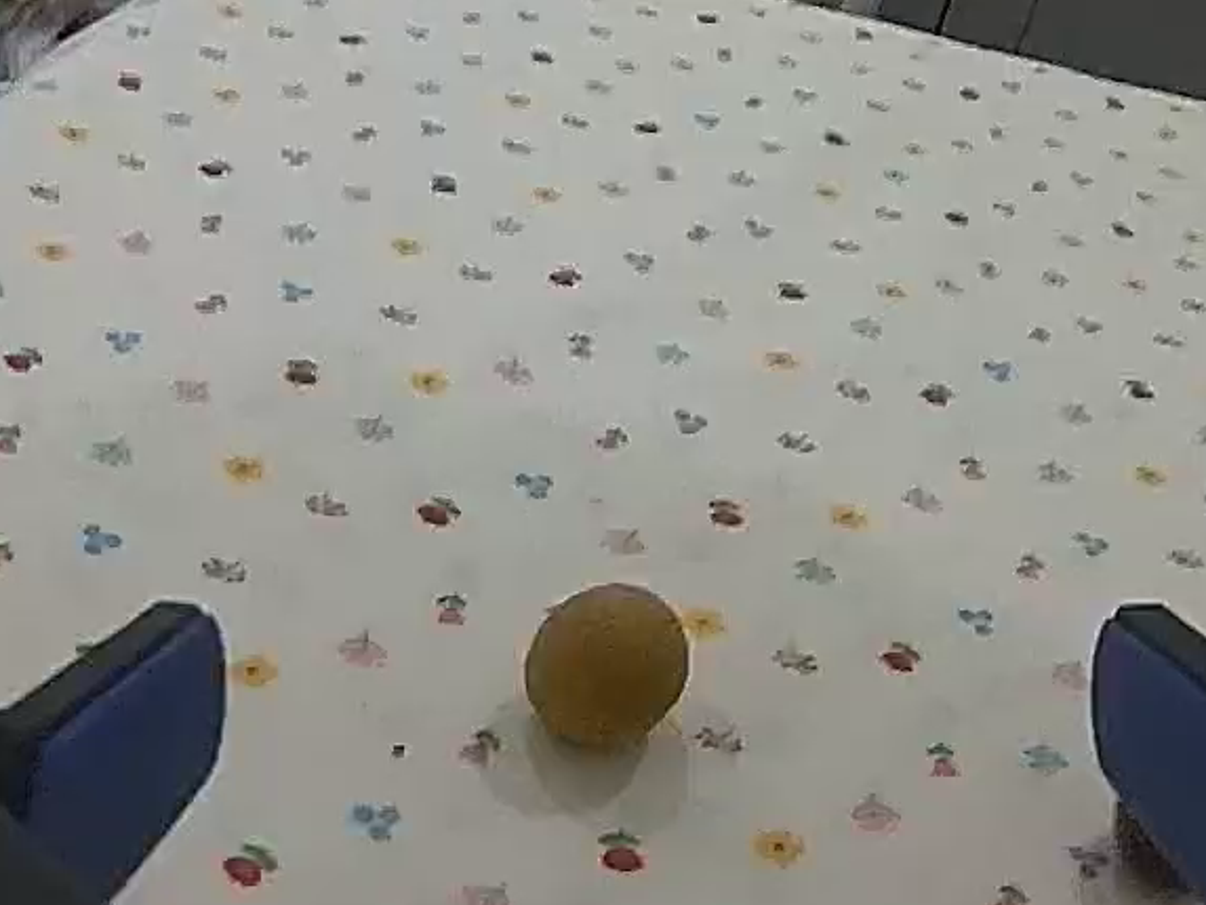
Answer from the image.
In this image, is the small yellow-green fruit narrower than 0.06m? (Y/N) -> Y.
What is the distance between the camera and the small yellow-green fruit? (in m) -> 0.240m.
